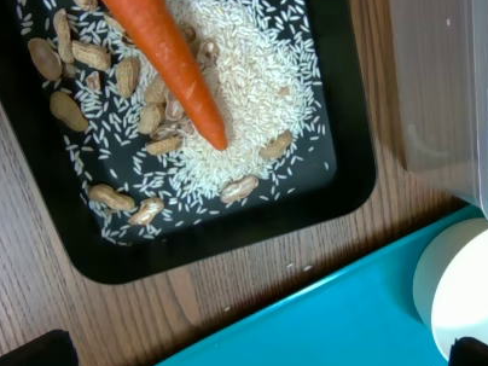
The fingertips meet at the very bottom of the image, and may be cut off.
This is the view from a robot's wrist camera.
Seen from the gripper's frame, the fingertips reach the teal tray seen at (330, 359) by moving 54 mm to the right, 172 mm down and 160 mm forward.
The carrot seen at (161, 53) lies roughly 170 mm from the fingertips.
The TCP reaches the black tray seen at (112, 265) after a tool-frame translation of 93 mm to the left, 63 mm down and 132 mm forward.
